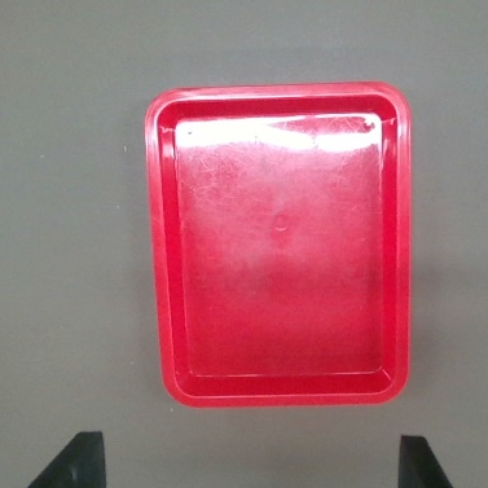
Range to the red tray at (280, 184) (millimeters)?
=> Looks like 533 mm.
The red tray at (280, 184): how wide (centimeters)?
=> About 26.2 cm, judging by the image.
